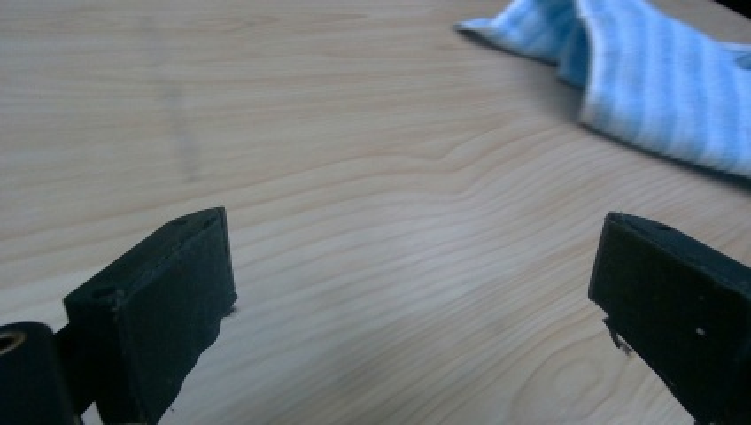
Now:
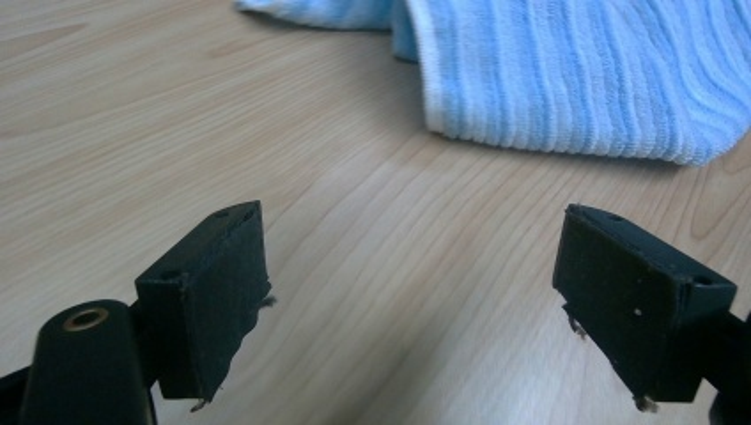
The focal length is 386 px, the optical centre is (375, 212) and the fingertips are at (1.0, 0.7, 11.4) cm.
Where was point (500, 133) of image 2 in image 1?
[634, 132]
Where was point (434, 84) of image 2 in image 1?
[597, 84]
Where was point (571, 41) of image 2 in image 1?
[701, 81]
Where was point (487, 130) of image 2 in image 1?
[626, 127]
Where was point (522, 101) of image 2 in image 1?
[655, 111]
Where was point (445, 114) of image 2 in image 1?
[598, 107]
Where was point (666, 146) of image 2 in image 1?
out of view
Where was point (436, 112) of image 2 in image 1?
[592, 104]
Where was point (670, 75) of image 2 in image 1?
out of view
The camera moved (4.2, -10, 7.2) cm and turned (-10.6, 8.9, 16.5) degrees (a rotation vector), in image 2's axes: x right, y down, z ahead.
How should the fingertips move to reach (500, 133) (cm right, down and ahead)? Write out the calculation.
Match in image 1: (634, 132)
Lens distortion: small
With the camera's turn undone = (634, 132) rotated by (10.6, -8.9, -16.5) degrees = (528, 2)
Shift in y = 2 - 133 = -131 px
Pixels from centre = 2 - 212 = -210 px
Depth = (focal length * move down - pixels from centre * move ahead) / shift = (386 * (-10) - (-210) * 7.2) / (-131) = (-3860 - (-1512)) / (-131) = -2348 / (-131) = 17.9 cm
Right of the camera = (x - centre x) * depth / focal length = (500 - 375) * 17.9 / 386 = 5.8 cm
Down from the camera = (y - centre y) * depth / focal length = (133 - 212) * 17.9 / 386 = -3.7 cm
From the fingertips = (right, down, depth) - fingertips = (5.8, -3.7, 17.9) - (1.0, 0.7, 11.4) = (4.8, -4.4, 6.5) cm
Between the fingers? no
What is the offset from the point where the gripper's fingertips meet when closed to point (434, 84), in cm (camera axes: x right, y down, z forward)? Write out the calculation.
Match in image 1: (597, 84)
Lens distortion: small
With the camera's turn undone = (597, 84) rotated by (10.6, -8.9, -16.5) degrees = (485, -41)
Shift in y = -41 - 84 = -125 px
Pixels from centre = -41 - 212 = -253 px
Depth = (focal length * move down - pixels from centre * move ahead) / shift = (386 * (-10) - (-253) * 7.2) / (-125) = (-3860 - (-1821.6)) / (-125) = -2038.4 / (-125) = 16.3 cm
Right of the camera = (x - centre x) * depth / focal length = (434 - 375) * 16.3 / 386 = 2.5 cm
Down from the camera = (y - centre y) * depth / focal length = (84 - 212) * 16.3 / 386 = -5.4 cm
From the fingertips = (right, down, depth) - fingertips = (2.5, -5.4, 16.3) - (1.0, 0.7, 11.4) = (1.5, -6.1, 4.9) cm
Between the fingers? no
